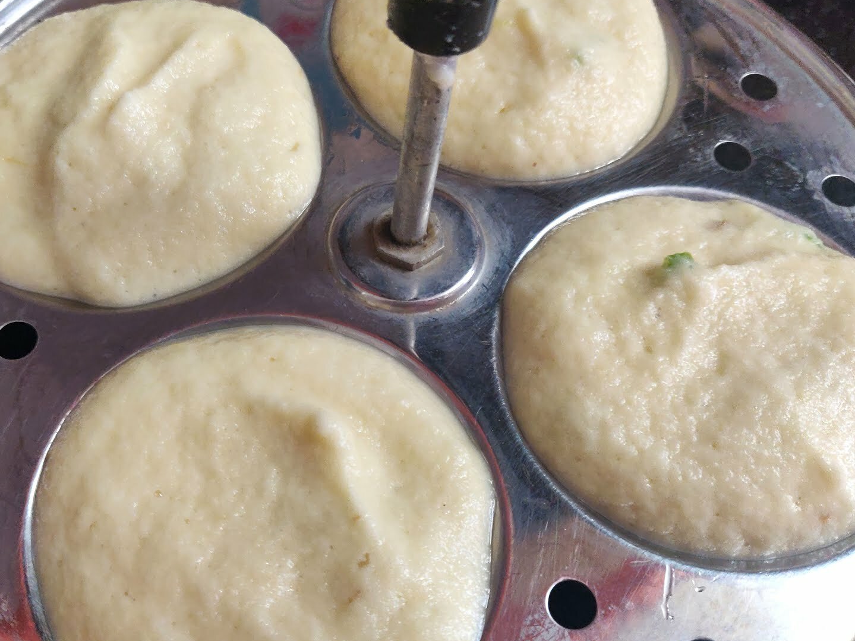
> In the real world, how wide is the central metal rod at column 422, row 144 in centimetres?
0.6 cm.
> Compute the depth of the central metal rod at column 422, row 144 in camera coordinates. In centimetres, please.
17.6 cm.
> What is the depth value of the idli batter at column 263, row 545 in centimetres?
17.9 cm.
